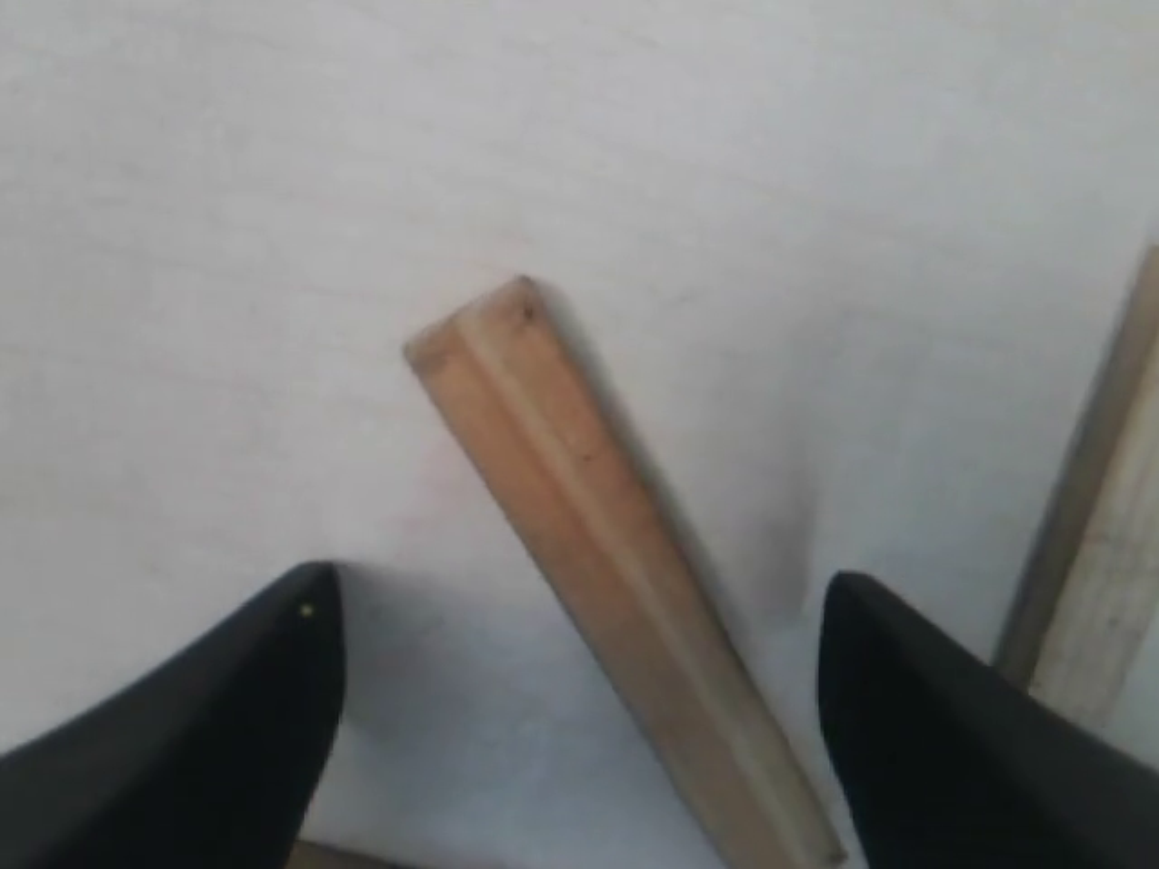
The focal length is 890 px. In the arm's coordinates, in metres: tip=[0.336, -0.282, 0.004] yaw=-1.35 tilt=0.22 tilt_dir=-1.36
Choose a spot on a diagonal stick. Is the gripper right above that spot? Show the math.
Diagonal stick: pixel (607, 563)
Spot straight below the gripper: (579, 607)
Gap right in the picture ≈ 0.004 m
Gap up in the picture ≈ 0.006 m
Picture right, in the arm's axes = (cos(yaw), sin(yaw)) = (cos(-1.35), sin(-1.35)) = (0.219, -0.976)
Picture up, in the arm's axes = (-sin(yaw), cos(yaw)) = (0.976, 0.219)
Move = gap right · picture right + gap up · picture up = 0.004 · (0.219, -0.976) + 0.006 · (0.976, 0.219) = (0.007, -0.003) m
Goal = tip + move = (0.336, -0.282) + (0.007, -0.003) = (0.343, -0.285) m
Distance to move = √(0.007² + (-0.003)²) = 0.008 m
Lined up (within 0.02 m)? 0.008 < 0.02, so yes
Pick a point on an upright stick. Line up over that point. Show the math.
Upright stick: pixel (1096, 580)
Spot straight below the gripper: (579, 607)
Gap right in the picture ≈ 0.088 m
Gap up in the picture ≈ -0.007 m, after correcting for the viewing angle (in raw pixels, the point is above the landing spot)
Picture right, in the arm's axes = (cos(yaw), sin(yaw)) = (cos(-1.35), sin(-1.35)) = (0.219, -0.976)
Picture up, in the arm's axes = (-sin(yaw), cos(yaw)) = (0.976, 0.219)
Move = gap right · picture right + gap up · picture up = 0.088 · (0.219, -0.976) + (-0.007) · (0.976, 0.219) = (0.012, -0.087) m
Goal = tip + move = (0.336, -0.282) + (0.012, -0.087) = (0.348, -0.369) m
Distance to move = √(0.012² + (-0.087)²) = 0.088 m
Lined up already (within 0.02 m)? 0.088 ≥ 0.02, so no
